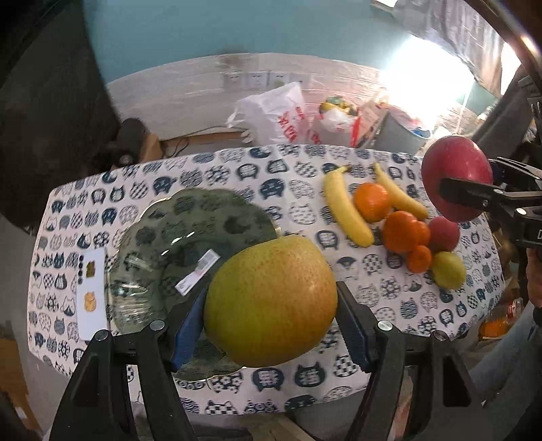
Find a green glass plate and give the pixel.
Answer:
(176,244)

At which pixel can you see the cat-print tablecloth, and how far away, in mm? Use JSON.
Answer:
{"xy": [236, 176], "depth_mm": 336}

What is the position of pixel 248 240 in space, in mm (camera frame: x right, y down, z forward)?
(-29, 16, 289)

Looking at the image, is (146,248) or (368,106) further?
(368,106)

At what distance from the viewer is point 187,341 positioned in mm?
73

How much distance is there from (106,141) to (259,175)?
0.734 metres

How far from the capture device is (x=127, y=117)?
66.6 centimetres

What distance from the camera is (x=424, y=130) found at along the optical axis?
623 mm

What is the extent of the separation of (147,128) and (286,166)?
2.640 ft

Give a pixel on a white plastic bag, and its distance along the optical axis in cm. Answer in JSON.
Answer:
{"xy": [274, 118], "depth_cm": 65.1}

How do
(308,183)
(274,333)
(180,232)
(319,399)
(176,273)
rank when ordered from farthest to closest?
(308,183) > (180,232) > (176,273) > (319,399) > (274,333)

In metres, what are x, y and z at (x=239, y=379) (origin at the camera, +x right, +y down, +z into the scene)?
(-0.036, 0.183, 0.203)

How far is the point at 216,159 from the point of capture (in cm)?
34.1

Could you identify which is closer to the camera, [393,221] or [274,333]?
[274,333]

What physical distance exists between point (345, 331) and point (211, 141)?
973mm

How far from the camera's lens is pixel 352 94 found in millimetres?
725

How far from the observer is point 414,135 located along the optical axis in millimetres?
628

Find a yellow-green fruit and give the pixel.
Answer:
(446, 270)

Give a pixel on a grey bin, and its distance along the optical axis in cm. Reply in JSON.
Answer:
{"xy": [403, 135], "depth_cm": 66.4}

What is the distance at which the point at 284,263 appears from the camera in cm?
9.1

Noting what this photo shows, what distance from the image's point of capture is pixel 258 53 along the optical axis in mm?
550

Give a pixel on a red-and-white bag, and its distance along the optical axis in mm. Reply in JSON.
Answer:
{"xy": [335, 118], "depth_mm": 623}

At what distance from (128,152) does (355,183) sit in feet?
2.509
